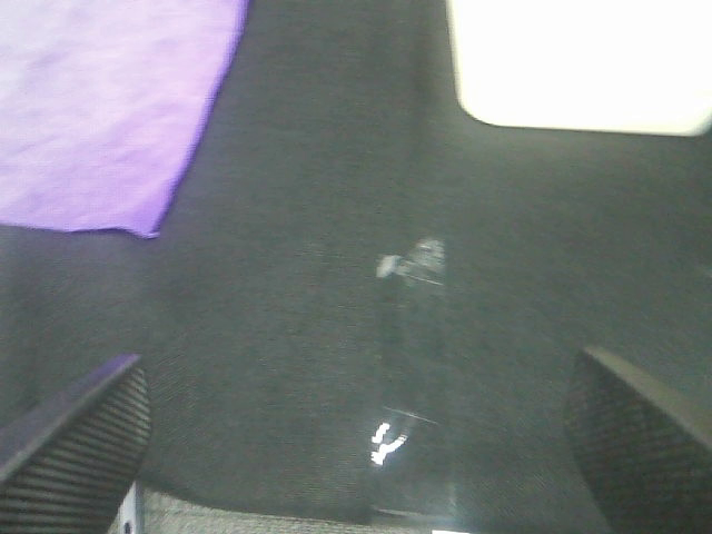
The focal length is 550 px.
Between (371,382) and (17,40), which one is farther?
(17,40)

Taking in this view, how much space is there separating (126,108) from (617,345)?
1.398 feet

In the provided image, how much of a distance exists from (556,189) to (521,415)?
186 mm

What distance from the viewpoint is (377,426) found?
13.34 inches

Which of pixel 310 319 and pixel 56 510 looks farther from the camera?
pixel 310 319

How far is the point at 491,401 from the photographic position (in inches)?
13.73

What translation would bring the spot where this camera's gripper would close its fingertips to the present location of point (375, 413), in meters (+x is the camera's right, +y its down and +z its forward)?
(0.012, 0.070, 0.222)

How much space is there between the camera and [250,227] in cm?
41.4

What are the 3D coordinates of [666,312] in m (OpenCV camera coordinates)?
(0.213, 0.044, 0.385)

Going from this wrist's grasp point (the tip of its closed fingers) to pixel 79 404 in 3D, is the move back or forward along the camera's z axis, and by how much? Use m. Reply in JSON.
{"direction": "back", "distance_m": 0.027}

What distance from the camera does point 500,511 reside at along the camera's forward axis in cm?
31.6

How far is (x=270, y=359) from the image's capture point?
35.9cm

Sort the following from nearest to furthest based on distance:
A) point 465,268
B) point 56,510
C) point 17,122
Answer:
point 56,510 < point 465,268 < point 17,122

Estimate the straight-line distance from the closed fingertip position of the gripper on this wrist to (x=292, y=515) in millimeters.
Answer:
228

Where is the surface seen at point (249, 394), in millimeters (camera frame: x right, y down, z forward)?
(-66, 91, 347)

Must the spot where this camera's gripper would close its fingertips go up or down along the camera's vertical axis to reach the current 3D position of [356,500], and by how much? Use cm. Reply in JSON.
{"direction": "down", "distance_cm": 11.1}

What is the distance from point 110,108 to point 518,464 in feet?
1.375

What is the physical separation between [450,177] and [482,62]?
13.9 centimetres

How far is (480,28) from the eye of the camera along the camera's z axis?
21.23 inches

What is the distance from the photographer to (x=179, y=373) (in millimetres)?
353

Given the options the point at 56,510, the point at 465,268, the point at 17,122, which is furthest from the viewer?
the point at 17,122

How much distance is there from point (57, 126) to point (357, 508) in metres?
0.382

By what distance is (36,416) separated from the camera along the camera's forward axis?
0.090 m

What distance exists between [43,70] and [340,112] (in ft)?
0.881

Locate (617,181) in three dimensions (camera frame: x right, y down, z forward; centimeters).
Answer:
(20.8, -5.2, 44.5)

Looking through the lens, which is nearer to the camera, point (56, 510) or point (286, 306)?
point (56, 510)

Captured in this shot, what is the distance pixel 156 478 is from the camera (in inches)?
12.61
